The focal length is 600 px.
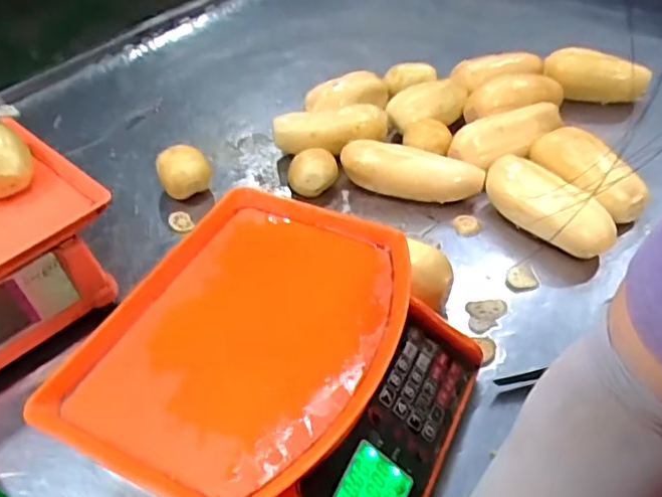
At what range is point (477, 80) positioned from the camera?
0.86 meters

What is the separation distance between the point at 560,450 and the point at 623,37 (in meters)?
1.04

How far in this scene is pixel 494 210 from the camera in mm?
740

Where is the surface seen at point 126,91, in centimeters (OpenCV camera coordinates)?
(-36.3, -27.9, 106.4)

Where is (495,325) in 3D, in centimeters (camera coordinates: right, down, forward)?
(17.1, 8.0, 61.5)

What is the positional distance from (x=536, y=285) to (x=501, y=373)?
124 mm

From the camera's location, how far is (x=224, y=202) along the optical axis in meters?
0.60

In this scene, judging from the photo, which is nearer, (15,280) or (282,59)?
(15,280)

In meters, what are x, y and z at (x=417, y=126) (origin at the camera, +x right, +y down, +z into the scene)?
(0.120, -0.169, 0.824)

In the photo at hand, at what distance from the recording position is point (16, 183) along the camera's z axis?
2.040 ft

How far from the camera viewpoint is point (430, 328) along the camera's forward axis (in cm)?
52.8

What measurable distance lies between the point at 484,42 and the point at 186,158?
2.275ft

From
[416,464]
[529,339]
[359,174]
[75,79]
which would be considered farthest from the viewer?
[75,79]

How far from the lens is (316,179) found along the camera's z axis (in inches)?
29.42

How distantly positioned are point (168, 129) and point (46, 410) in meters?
0.60

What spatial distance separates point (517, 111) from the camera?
796 millimetres

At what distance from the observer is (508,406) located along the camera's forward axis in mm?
551

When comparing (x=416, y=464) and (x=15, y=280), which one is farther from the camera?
(x=15, y=280)

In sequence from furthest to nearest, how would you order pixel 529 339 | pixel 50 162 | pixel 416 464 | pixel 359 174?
pixel 359 174
pixel 50 162
pixel 529 339
pixel 416 464

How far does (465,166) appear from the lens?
75.2 centimetres

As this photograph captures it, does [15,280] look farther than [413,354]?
Yes

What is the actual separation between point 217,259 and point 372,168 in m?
0.28

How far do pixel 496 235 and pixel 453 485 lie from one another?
0.31 metres
